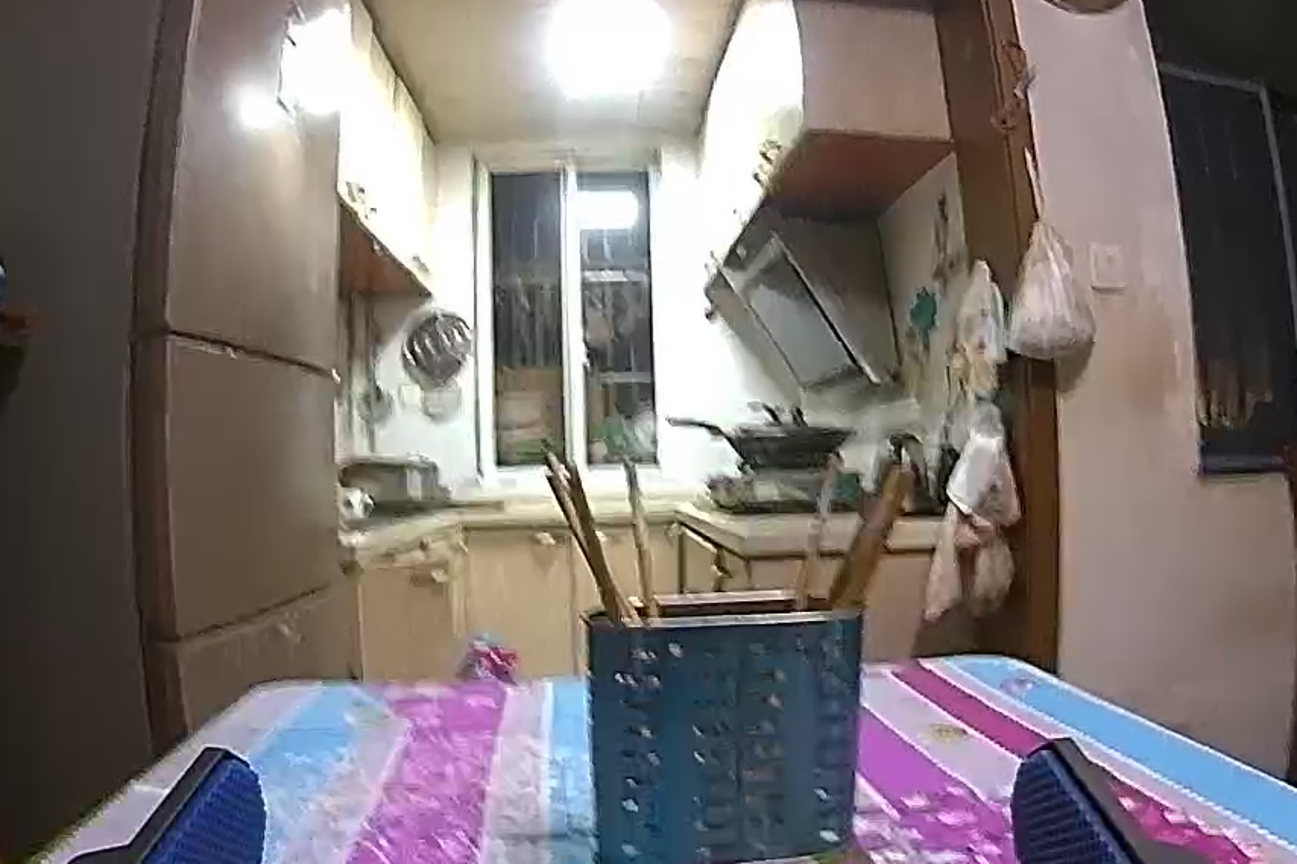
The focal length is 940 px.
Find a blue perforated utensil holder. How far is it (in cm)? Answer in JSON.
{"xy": [717, 720], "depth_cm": 46.6}
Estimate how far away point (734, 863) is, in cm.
47.3
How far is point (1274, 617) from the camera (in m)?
1.72
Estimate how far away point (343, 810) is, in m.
0.56
